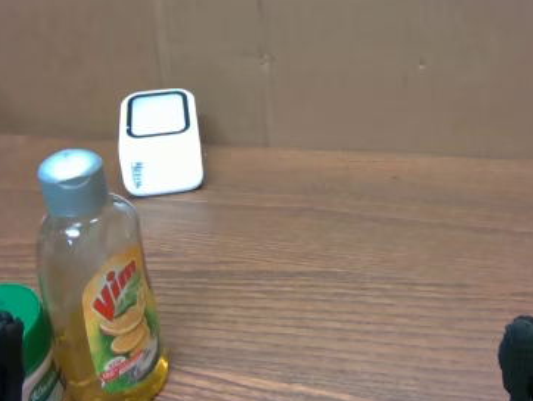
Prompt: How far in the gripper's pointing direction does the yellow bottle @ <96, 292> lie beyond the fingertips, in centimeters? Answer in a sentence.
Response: The approach depth from the fingertips to the yellow bottle @ <96, 292> is about 12.5 centimeters.

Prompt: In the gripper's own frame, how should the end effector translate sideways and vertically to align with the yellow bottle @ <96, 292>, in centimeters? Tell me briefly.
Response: It's 9.3 centimeters left and 9.3 centimeters down.

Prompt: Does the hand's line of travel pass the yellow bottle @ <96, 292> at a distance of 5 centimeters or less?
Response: no

